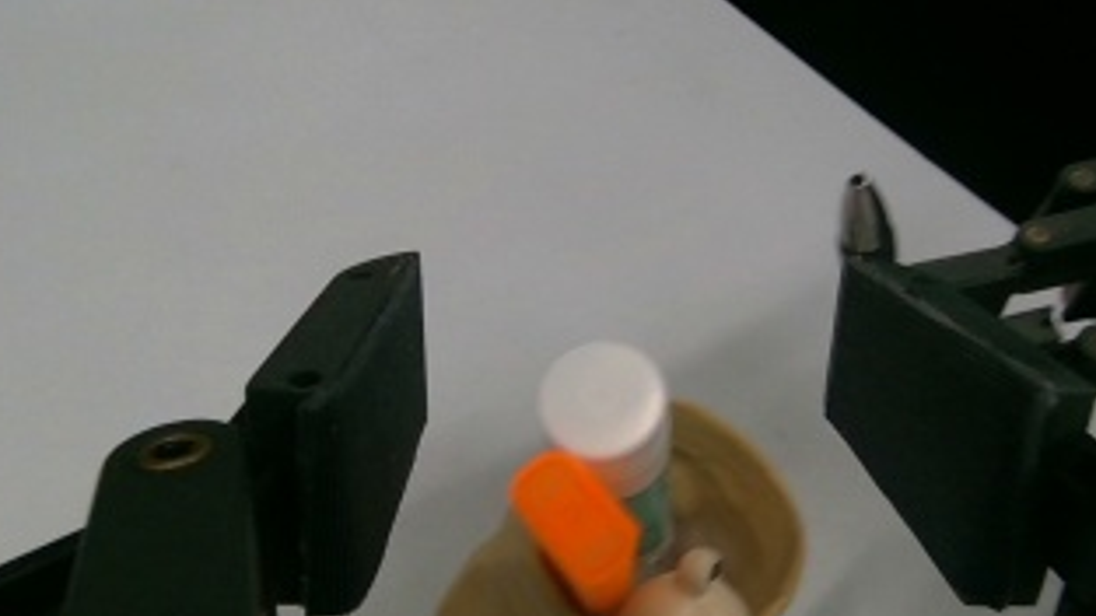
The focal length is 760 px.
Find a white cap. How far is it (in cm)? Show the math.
Position in the image: (600, 400)
Edges: (540, 420), (667, 420)
Span in pixels = 667 - 540 = 127 px
Physical span ≈ 2.4 cm
Depth = focal length × physical span / span in pixels = 760 × 2.4 / 127 = 14.4 cm
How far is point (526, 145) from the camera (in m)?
0.39
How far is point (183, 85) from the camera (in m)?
0.34
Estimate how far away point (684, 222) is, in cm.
39.1
